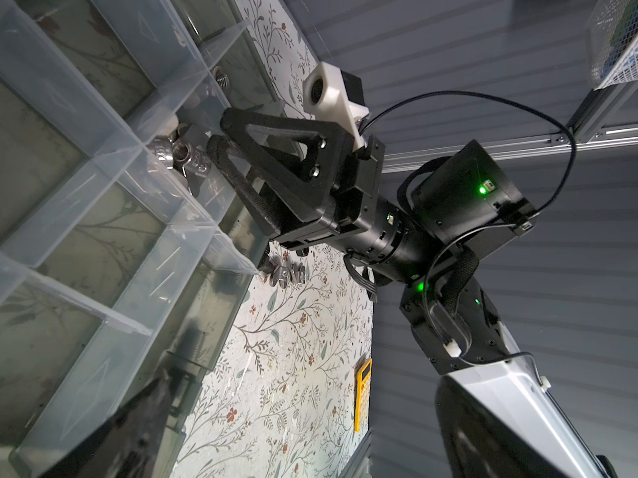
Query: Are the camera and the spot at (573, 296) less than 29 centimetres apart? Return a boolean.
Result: False
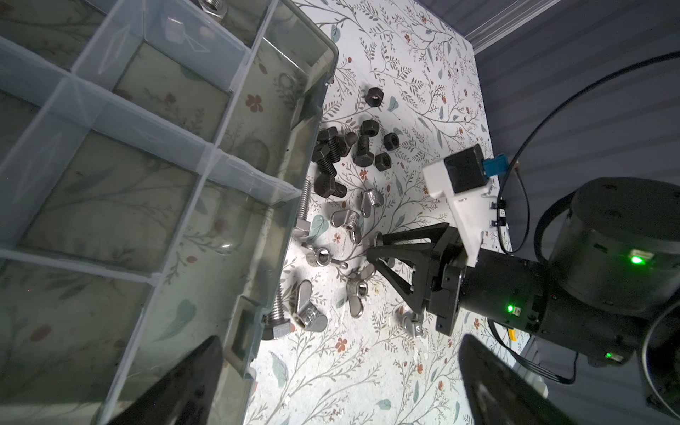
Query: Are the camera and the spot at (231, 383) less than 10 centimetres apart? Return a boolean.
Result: False
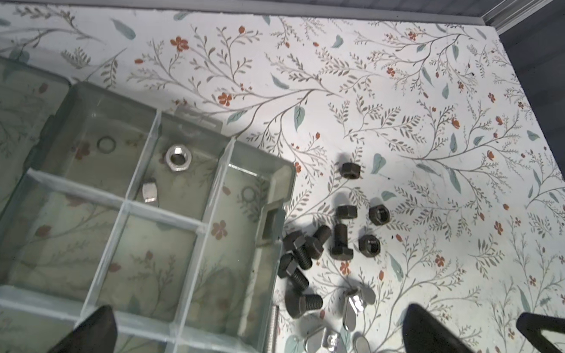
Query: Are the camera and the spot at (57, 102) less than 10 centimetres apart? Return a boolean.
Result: False
